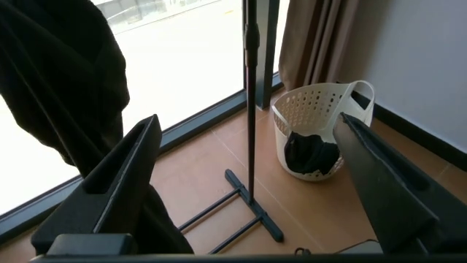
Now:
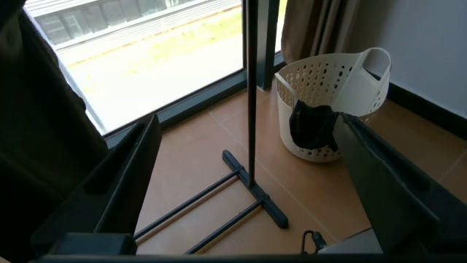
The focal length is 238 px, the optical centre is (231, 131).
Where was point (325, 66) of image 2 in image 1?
[318, 94]
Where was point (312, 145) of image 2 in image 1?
[304, 170]
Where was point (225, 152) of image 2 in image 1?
[227, 171]
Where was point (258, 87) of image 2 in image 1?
[257, 106]
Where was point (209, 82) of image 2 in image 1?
[212, 102]
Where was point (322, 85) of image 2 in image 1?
[316, 109]
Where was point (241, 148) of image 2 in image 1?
[241, 167]
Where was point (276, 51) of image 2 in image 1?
[275, 72]
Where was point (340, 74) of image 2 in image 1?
[331, 100]
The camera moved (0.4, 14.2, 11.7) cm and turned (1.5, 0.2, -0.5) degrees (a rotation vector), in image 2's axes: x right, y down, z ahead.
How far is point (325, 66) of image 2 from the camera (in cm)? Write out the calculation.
In image 1: (318, 94)
Lens distortion: small
With the camera's turn undone = (318, 94) rotated by (-1.5, -0.2, 0.5) degrees = (317, 101)
Shift in y = 101 - 66 = 35 px
Pixels from centre = 101 - 131 = -30 px
Depth = (focal length * move down - pixels from centre * move ahead) / shift = (238 * 14.2 - (-30) * 11.7) / 35 = (3379.6 - (-351)) / 35 = 3730.6 / 35 = 106.6 cm
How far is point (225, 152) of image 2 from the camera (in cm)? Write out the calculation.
In image 1: (227, 171)
Lens distortion: small
With the camera's turn undone = (227, 171) rotated by (-1.5, -0.2, 0.5) degrees = (226, 177)
Shift in y = 177 - 152 = 25 px
Pixels from centre = 177 - 131 = 46 px
Depth = (focal length * move down - pixels from centre * move ahead) / shift = (238 * 14.2 - 46 * 11.7) / 25 = (3379.6 - 538.2) / 25 = 2841.4 / 25 = 113.7 cm
